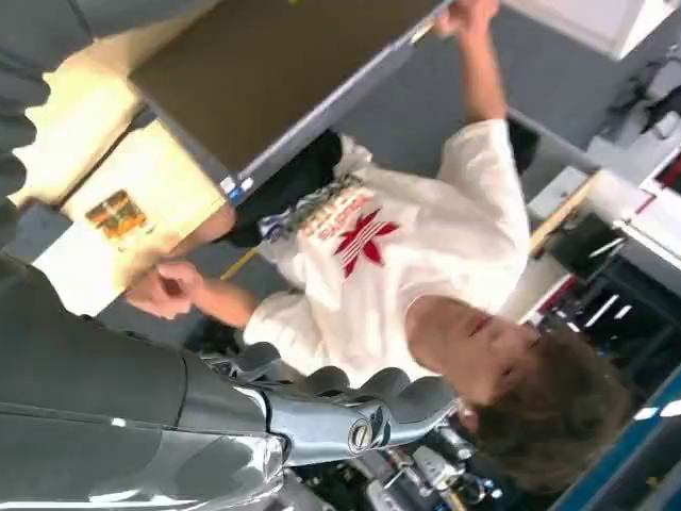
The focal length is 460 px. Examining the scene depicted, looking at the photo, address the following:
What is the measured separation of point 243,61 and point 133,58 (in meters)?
0.15

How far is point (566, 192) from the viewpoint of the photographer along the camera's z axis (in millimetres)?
2697

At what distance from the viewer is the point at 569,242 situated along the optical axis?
2980 millimetres

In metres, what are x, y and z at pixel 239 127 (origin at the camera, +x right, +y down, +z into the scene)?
(-0.068, -0.086, 0.308)

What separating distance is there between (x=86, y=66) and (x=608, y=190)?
9.929 feet

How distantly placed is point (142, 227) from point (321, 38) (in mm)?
373

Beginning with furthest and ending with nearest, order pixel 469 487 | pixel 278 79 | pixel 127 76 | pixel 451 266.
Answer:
1. pixel 469 487
2. pixel 451 266
3. pixel 127 76
4. pixel 278 79

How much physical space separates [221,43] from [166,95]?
6.6cm

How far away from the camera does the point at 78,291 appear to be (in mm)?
576

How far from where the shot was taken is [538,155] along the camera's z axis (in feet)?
9.11

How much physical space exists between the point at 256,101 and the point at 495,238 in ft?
1.71

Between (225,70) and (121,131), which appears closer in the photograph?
(225,70)

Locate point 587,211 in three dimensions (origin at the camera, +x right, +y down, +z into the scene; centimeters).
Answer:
(155.5, -27.8, 291.8)

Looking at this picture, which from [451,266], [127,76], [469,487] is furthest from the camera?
[469,487]

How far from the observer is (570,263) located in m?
2.99

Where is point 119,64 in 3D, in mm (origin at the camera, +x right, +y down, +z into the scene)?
(-209, -181, 431)

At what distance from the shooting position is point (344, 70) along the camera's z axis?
29.8cm

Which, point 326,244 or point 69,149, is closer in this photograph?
point 69,149

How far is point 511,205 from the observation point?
2.466ft

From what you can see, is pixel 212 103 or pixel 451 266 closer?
pixel 212 103

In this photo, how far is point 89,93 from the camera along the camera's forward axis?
1.410 ft

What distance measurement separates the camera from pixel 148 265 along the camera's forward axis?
2.120ft

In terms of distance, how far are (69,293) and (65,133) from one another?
22.5 cm
